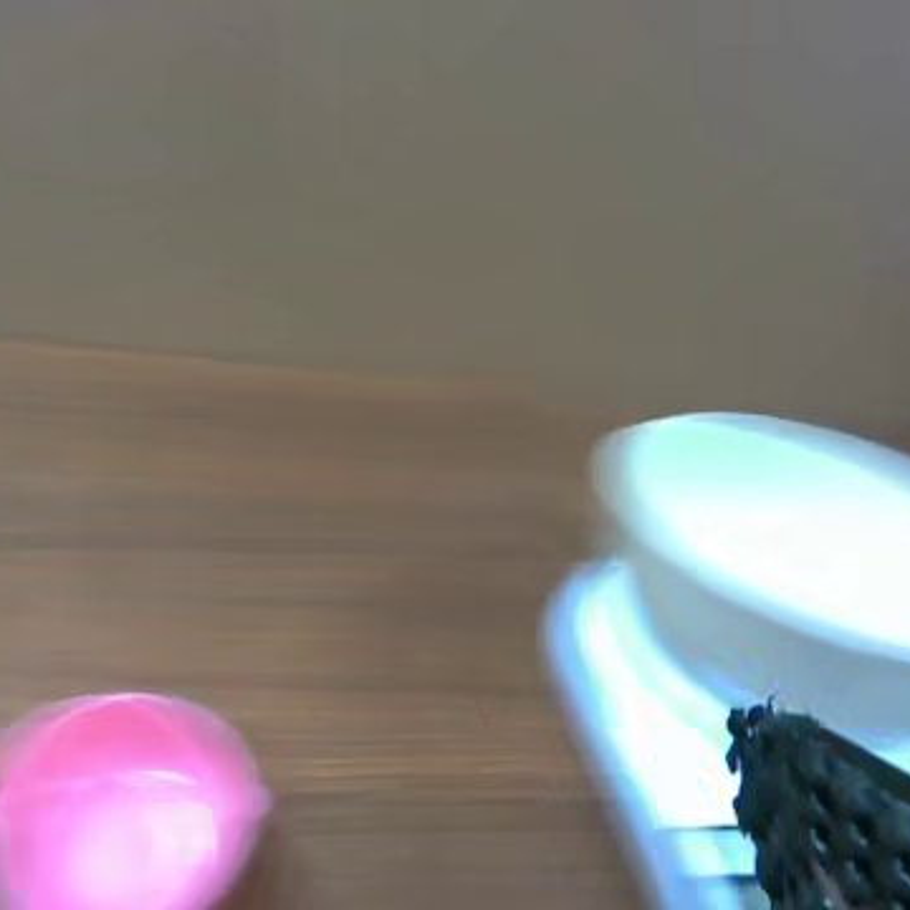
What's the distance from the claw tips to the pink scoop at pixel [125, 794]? 8.3 in.
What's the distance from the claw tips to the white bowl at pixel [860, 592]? 14.5 in.
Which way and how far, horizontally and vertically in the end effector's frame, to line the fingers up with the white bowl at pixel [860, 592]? Right: 9.0 in and down: 6.0 in.
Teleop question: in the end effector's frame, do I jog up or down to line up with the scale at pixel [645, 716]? Down.
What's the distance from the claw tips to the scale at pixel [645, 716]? 10.2 in.
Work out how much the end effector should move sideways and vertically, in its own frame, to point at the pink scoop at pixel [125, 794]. Left: 3.3 in and down: 5.9 in.
